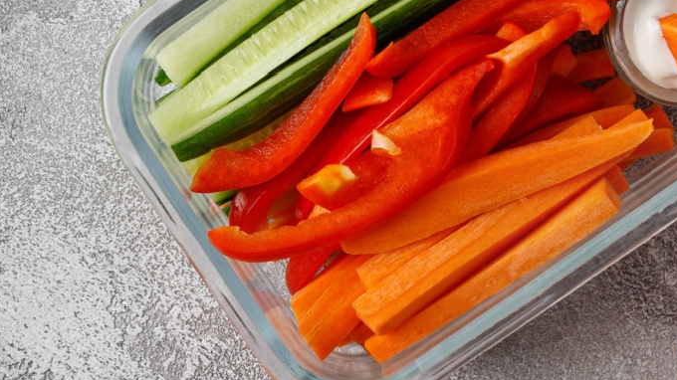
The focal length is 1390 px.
Input: Length of the sliced red pepper @ (392, 191)?
Output: The span of the sliced red pepper @ (392, 191) along its longest direction is 9.2 centimeters.
Input: Tell me how far into the scene the glass food container @ (651, 182) sits, measured from the camera.
Output: Looking through the camera, the glass food container @ (651, 182) is about 45.3 centimeters away.
Input: Distance of the sliced red pepper @ (392, 191) from the lens?
Output: From where the picture was taken, the sliced red pepper @ (392, 191) is about 41.0 centimeters away.
